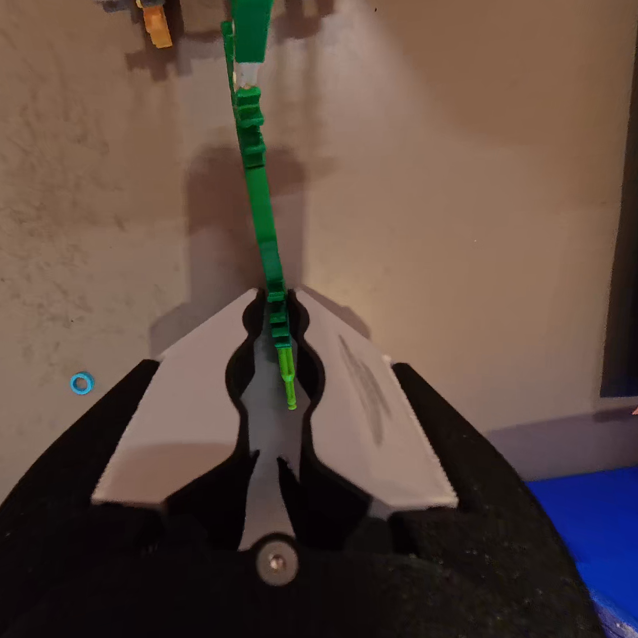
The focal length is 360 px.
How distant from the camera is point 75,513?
0.055m

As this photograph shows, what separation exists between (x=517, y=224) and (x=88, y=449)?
0.559 ft

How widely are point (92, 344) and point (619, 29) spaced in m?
0.243

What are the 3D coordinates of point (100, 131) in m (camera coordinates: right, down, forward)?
(-0.088, -0.075, 0.139)

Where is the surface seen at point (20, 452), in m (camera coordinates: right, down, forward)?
(-0.139, 0.062, 0.151)

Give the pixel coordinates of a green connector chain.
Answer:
[262, 198]

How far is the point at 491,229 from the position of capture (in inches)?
6.33

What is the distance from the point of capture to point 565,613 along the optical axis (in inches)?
2.08

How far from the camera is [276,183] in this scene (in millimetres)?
149

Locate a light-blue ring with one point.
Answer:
(81, 383)

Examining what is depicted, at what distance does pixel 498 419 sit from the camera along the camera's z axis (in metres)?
0.172

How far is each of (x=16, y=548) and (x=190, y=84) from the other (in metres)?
0.156

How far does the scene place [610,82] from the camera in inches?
6.20

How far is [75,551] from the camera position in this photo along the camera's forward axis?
51 millimetres

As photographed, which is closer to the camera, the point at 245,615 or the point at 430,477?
the point at 245,615

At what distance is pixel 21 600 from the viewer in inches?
1.75

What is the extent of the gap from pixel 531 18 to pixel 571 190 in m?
0.066
